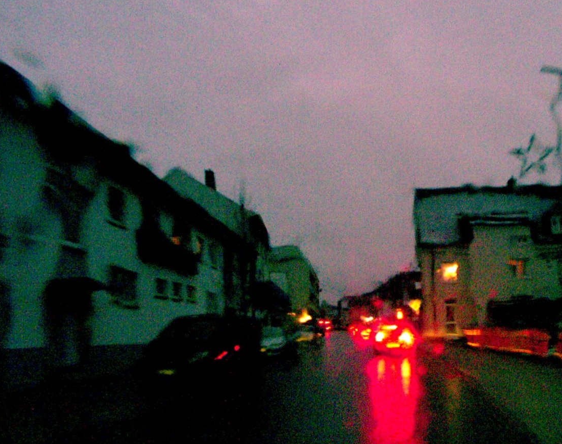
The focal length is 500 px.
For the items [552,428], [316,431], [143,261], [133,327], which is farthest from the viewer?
[143,261]

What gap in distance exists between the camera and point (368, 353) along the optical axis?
2234 centimetres

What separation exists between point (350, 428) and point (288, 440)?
92 cm

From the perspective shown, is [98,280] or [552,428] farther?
[98,280]

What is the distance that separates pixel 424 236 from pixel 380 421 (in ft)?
96.3

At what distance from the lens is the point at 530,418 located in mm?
6182

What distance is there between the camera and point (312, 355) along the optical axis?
38734 millimetres

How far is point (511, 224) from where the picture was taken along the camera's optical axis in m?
32.4

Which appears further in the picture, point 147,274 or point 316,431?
point 147,274

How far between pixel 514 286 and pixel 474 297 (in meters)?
3.05

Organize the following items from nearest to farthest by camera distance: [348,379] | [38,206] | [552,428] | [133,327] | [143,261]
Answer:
[552,428] < [348,379] < [38,206] < [133,327] < [143,261]

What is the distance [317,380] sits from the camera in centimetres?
1247

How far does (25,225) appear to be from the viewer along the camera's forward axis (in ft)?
50.1

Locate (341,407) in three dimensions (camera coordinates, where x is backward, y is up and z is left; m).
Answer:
(-8.38, -3.16, -1.02)

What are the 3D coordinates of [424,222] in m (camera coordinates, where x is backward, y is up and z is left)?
(-36.07, 0.22, -10.63)

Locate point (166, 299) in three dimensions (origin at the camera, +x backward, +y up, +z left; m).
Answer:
(-23.32, -3.38, 4.65)

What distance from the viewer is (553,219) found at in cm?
3230

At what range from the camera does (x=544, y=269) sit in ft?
104

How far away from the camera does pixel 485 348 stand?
20.9 m

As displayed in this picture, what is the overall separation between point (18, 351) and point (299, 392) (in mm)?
7428

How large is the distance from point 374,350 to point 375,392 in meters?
12.8

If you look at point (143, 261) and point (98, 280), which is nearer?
point (98, 280)

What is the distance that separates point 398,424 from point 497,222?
96.4 feet
